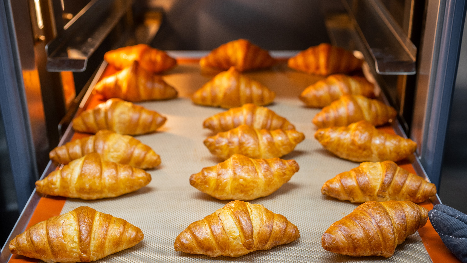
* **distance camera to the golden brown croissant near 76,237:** 64.2 centimetres
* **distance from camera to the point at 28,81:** 79.2 centimetres
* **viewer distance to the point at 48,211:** 72.6 centimetres
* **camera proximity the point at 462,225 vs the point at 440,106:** the point at 462,225
